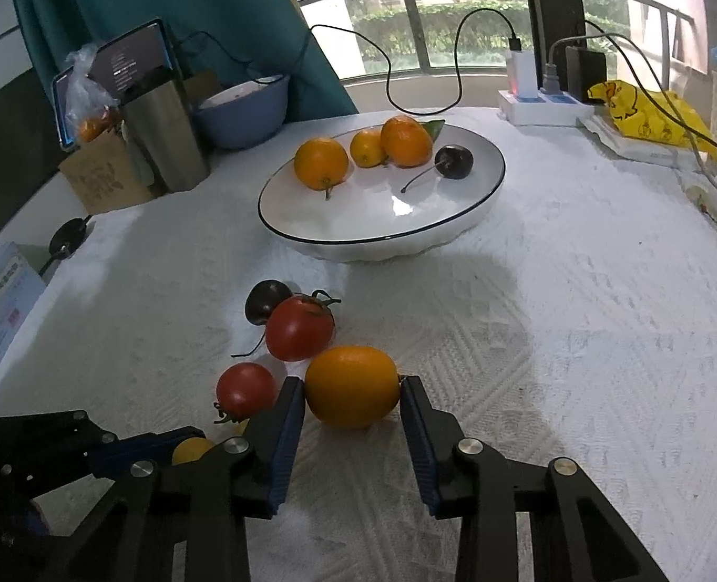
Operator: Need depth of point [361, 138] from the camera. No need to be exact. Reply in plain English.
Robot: Depth: 0.26 meters.
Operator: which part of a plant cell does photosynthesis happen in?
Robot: the chloroplasts
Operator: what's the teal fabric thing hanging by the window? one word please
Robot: curtain
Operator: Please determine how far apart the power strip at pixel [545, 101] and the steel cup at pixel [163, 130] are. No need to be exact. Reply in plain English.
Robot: roughly 0.44 meters
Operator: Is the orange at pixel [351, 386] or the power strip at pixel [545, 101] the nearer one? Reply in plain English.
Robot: The closer one is the orange.
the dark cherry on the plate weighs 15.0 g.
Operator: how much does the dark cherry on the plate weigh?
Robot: it weighs 15.0 g.
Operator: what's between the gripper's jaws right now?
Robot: it's got a small round orange fruit between its jaws.
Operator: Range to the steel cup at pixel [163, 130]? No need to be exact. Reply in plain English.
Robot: Estimated at 0.30 meters.
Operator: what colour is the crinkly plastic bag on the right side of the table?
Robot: the bag is yellow.
